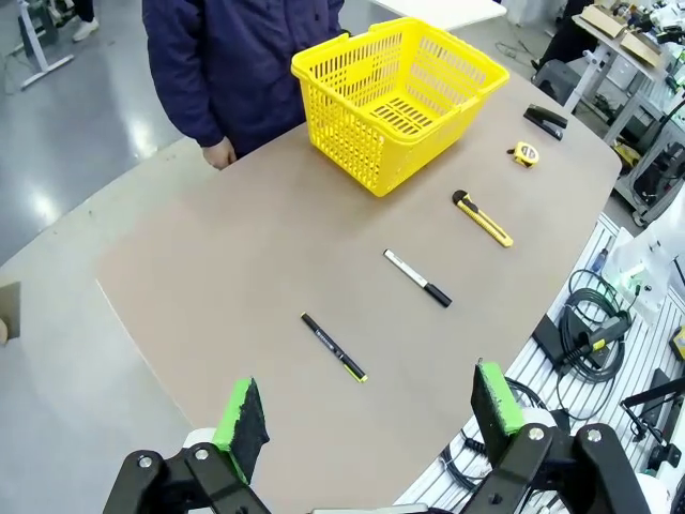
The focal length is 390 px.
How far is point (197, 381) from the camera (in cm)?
50.5
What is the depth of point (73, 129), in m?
1.872
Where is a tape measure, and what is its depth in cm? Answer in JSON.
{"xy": [527, 155], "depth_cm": 78.8}
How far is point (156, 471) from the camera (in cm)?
8.2
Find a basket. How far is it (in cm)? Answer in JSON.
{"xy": [396, 91], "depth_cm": 82.9}
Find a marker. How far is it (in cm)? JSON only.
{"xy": [422, 283], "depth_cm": 61.4}
